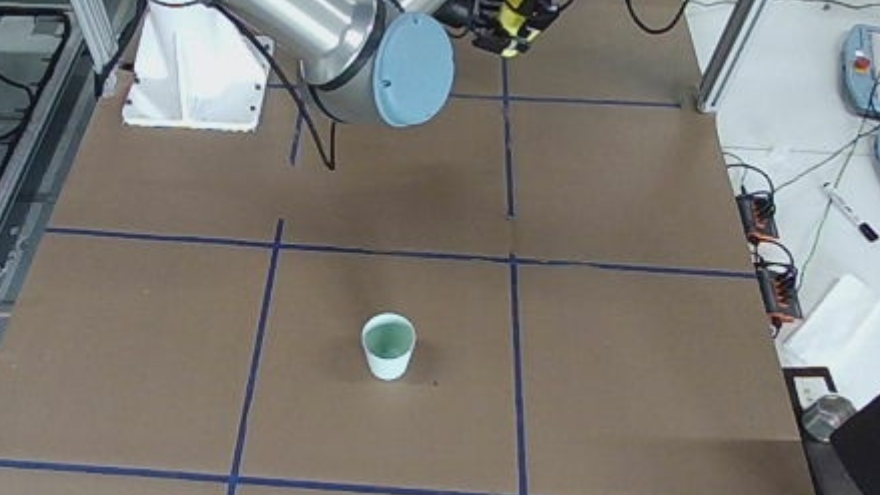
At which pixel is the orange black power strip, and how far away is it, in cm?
(772, 267), 129.8 cm
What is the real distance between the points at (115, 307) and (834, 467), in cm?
110.4
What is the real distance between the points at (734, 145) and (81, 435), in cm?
135.5
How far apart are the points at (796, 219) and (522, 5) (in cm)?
69.4
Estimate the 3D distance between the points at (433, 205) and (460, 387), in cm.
35.6
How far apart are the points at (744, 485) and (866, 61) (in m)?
1.142
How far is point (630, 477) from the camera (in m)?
1.027
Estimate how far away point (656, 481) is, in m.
1.024
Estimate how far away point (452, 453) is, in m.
1.044
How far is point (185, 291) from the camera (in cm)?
119.9
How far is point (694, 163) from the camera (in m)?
1.365
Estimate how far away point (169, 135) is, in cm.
139.9
